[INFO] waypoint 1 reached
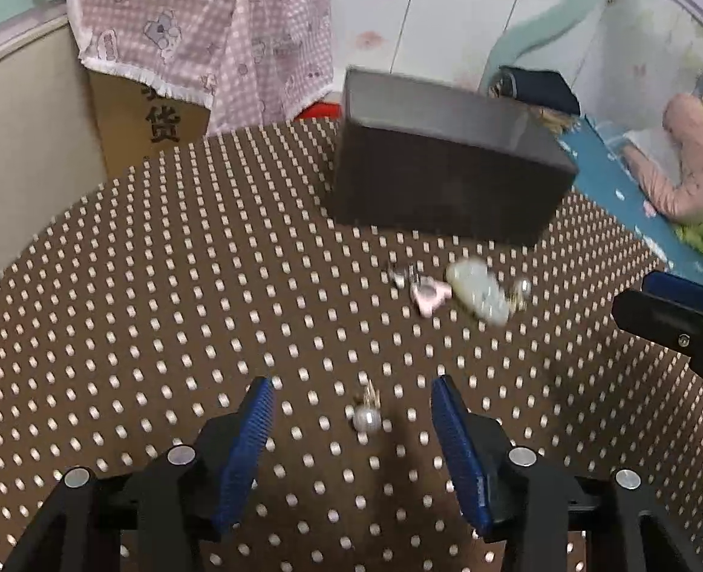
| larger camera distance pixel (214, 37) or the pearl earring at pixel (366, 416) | Pixel (214, 37). |
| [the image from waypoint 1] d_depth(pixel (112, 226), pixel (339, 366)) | 35 millimetres. |
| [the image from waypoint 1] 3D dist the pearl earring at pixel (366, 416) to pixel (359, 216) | 118 millimetres. |
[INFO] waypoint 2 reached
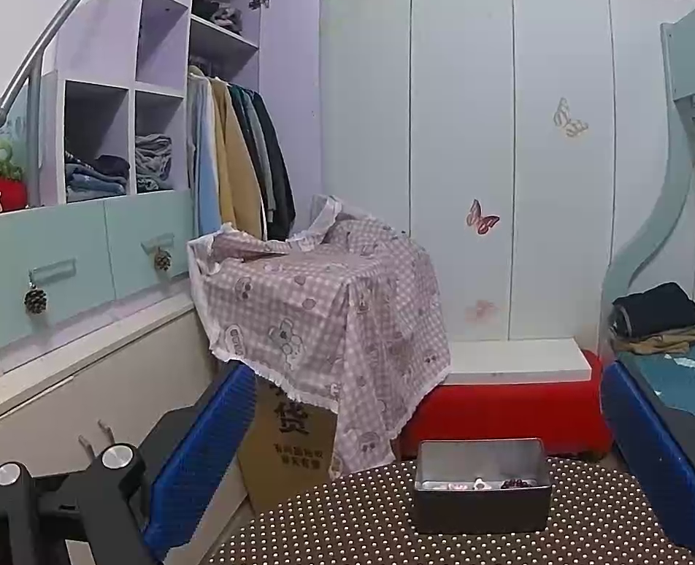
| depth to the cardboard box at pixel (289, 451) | 1261 millimetres. |
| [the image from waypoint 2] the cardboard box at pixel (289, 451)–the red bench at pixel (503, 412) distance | 729 millimetres. |
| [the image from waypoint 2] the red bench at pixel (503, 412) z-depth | 1449 millimetres. |
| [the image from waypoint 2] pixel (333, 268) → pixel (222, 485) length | 768 millimetres. |
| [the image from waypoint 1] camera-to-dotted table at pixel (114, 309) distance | 160 millimetres. |
